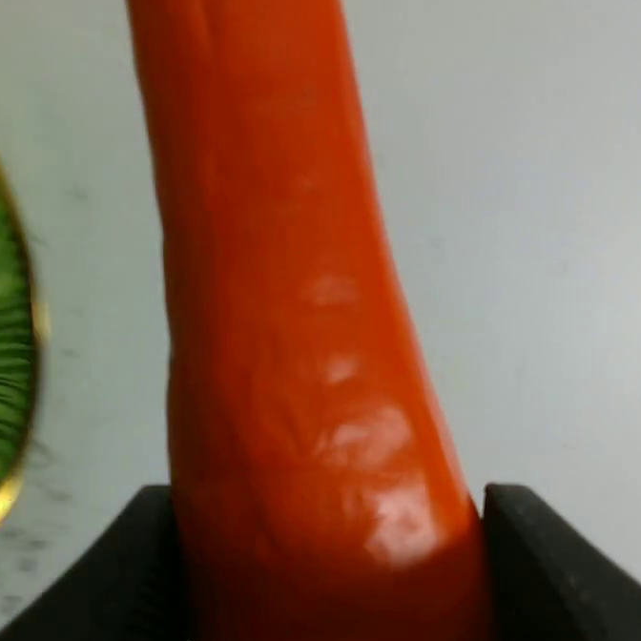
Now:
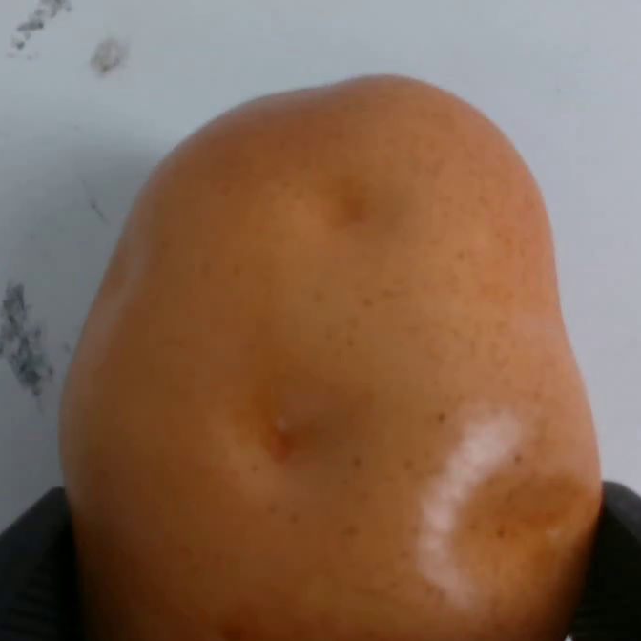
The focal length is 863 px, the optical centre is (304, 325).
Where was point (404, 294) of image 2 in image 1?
out of view
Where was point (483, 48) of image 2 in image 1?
out of view
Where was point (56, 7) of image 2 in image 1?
out of view
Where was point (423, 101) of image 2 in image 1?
out of view
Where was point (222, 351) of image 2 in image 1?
out of view
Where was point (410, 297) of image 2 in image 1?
out of view
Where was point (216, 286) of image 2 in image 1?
out of view
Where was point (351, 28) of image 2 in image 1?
out of view
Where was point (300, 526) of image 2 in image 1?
out of view
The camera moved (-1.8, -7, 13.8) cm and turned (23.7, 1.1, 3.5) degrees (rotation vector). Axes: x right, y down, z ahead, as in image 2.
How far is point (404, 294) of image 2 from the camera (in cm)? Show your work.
Match in image 1: out of view, so can't triangulate
Estimated depth ≈ 8.2 cm
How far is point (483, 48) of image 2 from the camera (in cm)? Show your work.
Match in image 1: out of view, so can't triangulate
Estimated depth ≈ 17.7 cm
